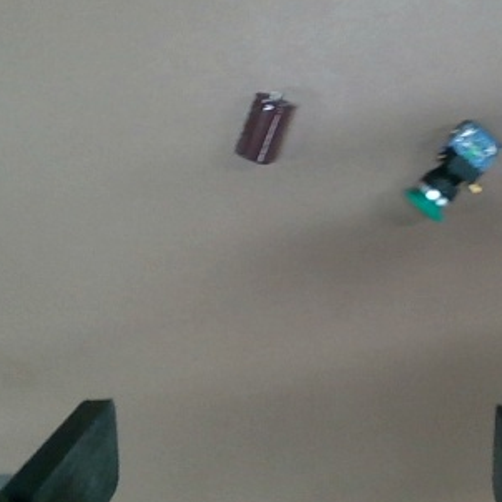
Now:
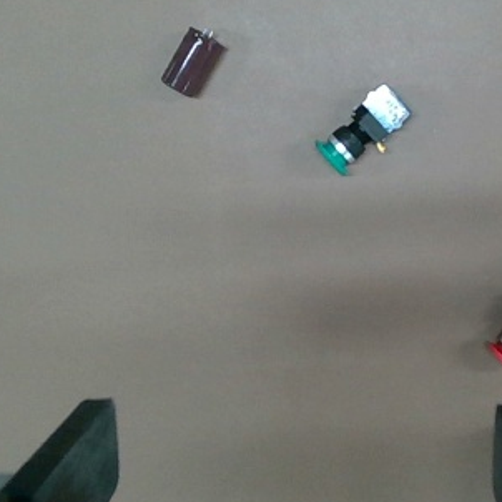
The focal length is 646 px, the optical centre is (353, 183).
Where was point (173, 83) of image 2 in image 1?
[247, 154]
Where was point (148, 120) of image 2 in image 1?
[226, 192]
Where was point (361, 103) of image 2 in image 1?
[447, 145]
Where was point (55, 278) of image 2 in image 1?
[157, 362]
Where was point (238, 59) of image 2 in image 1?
[310, 115]
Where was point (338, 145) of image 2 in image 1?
[429, 192]
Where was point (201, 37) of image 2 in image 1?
[270, 102]
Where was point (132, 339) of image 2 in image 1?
[243, 412]
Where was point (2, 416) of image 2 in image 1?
[127, 501]
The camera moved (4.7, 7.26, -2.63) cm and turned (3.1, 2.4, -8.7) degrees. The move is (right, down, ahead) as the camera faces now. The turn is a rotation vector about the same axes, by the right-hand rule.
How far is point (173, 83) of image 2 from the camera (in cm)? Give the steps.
Match in image 1: (247, 154)
Lens distortion: small
With the camera's turn undone = (247, 154) rotated by (-3.1, -2.4, 8.7) degrees = (222, 171)
Disparity in y = 171 - 83 = 88 px
Pixels from centre = 171 - 183 = -12 px
Depth = (focal length * move down - pixels from centre * move ahead) / disparity = (646 * 7.26 - (-12) * (-2.63)) / 88 = (4689.96 - 31.56) / 88 = 4658.4 / 88 = 52.9 cm
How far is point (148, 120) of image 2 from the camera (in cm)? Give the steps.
Match in image 1: (226, 192)
Lens distortion: small
With the camera's turn undone = (226, 192) rotated by (-3.1, -2.4, 8.7) degrees = (195, 206)
Disparity in y = 206 - 120 = 86 px
Pixels from centre = 206 - 183 = 23 px
Depth = (focal length * move down - pixels from centre * move ahead) / disparity = (646 * 7.26 - 23 * (-2.63)) / 86 = (4689.96 - (-60.49)) / 86 = 4750.45 / 86 = 55.2 cm
